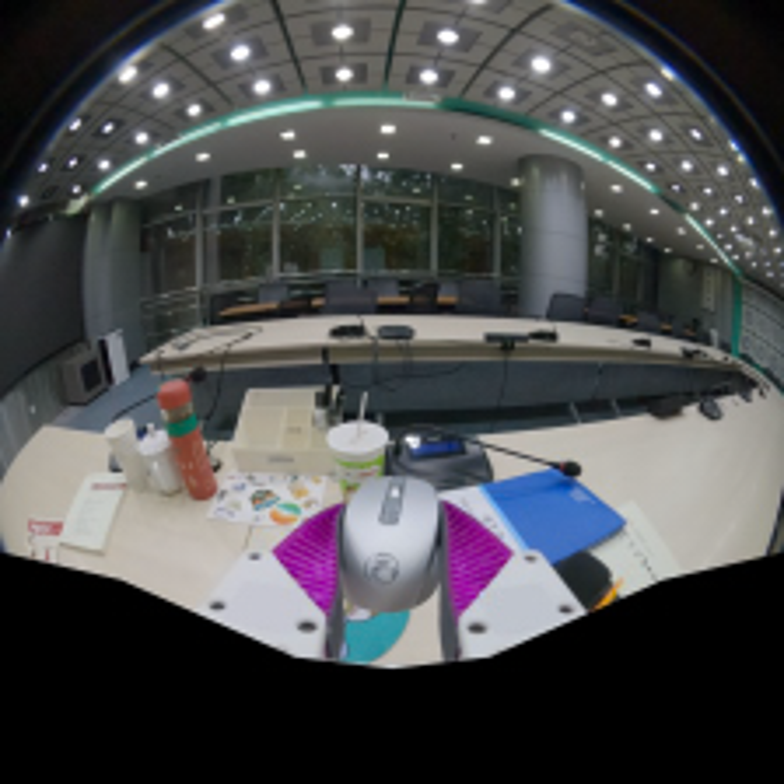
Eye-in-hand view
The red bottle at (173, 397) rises 21.8 cm from the tabletop.
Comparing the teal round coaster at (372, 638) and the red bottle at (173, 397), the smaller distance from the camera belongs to the teal round coaster.
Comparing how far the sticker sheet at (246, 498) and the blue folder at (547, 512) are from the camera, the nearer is the blue folder.
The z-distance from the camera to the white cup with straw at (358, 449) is 42.5 cm.
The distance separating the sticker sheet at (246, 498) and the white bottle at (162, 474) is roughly 17.8 cm.
